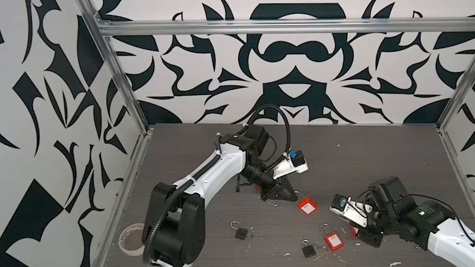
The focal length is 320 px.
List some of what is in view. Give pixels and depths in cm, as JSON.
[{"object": "red padlock", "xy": [334, 241], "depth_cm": 91.7}]
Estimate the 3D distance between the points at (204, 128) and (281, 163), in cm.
57.5
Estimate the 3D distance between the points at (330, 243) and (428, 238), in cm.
39.4
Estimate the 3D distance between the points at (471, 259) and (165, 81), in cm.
105.1
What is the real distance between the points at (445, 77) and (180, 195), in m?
1.02
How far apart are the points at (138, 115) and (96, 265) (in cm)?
55.4
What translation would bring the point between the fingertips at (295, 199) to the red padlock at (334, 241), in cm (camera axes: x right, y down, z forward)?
11.5, 13.2, 5.4
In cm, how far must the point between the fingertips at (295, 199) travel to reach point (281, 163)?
12.6
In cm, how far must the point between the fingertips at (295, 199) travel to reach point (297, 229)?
14.6
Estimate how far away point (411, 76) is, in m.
1.14
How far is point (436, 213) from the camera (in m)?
0.58
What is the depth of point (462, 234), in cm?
53.0
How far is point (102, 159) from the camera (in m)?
1.01
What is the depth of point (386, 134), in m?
1.27
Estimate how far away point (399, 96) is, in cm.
120.2
